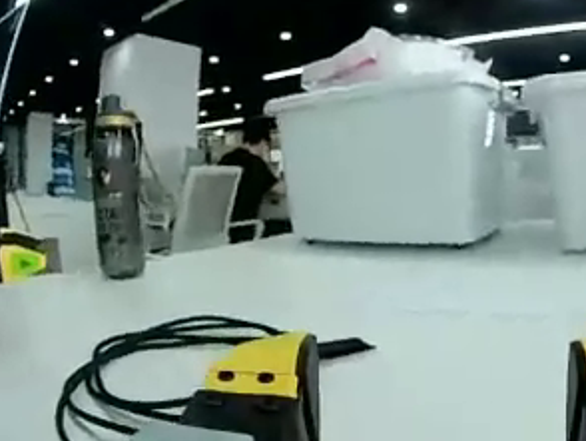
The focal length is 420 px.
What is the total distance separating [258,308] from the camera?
440 mm

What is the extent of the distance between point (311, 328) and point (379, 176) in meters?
0.383

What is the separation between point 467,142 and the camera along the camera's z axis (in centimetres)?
58.9

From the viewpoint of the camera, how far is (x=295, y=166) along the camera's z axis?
80.2 cm

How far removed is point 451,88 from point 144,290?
520mm

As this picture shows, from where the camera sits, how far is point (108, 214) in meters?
0.561

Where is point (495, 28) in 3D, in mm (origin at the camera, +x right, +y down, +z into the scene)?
(2417, -2375, 4370)

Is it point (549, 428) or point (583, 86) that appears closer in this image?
point (549, 428)

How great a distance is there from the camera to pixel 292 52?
5405mm

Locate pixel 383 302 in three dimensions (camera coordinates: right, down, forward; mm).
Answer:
(89, 85, 423)

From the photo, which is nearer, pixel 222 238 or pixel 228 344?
pixel 228 344

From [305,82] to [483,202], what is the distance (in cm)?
46.5

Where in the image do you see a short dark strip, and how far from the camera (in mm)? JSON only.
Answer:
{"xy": [341, 350], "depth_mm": 294}

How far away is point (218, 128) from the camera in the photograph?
639.3 centimetres

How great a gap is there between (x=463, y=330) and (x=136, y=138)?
1.641 ft

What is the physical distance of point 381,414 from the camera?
21.4cm

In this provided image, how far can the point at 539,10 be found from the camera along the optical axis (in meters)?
3.804

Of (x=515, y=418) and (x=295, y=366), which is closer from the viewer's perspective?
(x=295, y=366)
